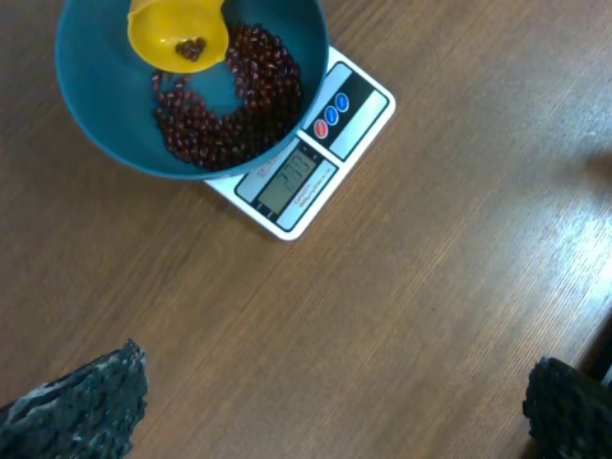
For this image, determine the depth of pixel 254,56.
32.5 centimeters.
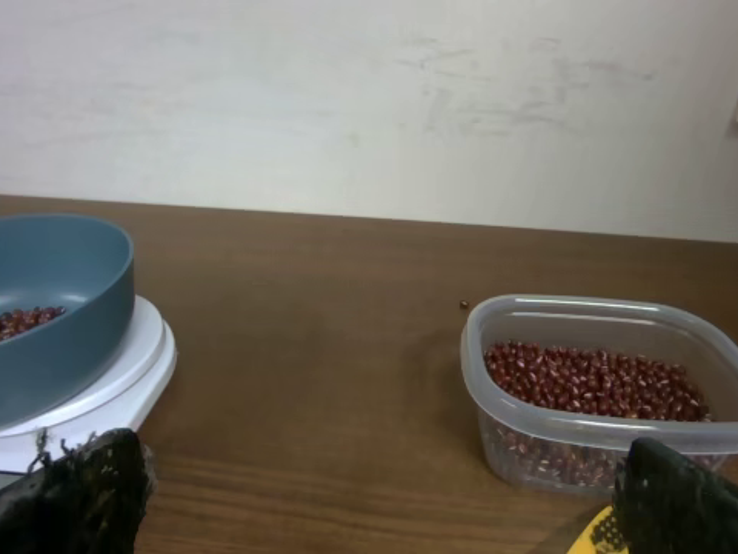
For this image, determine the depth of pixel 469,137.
56.7 centimeters.
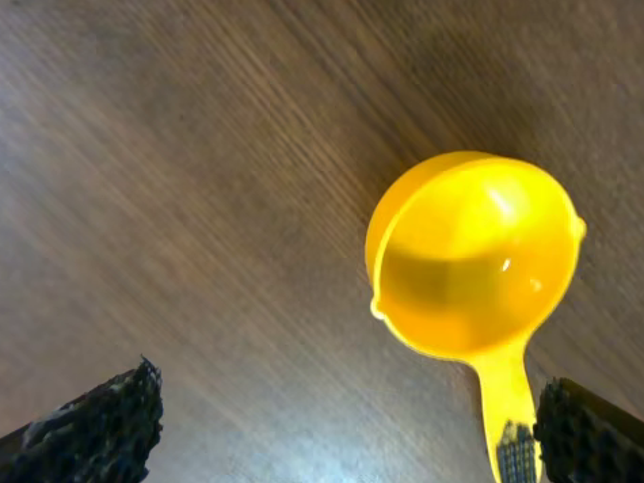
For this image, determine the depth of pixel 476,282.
15.3 centimeters.
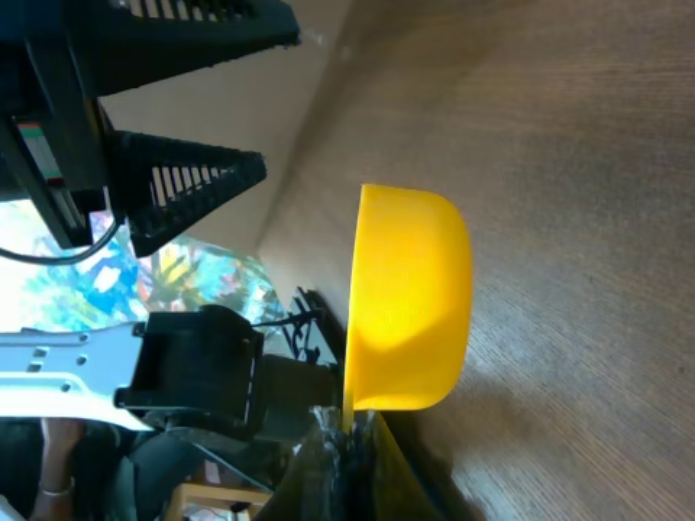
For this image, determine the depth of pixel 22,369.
30.7 centimeters.
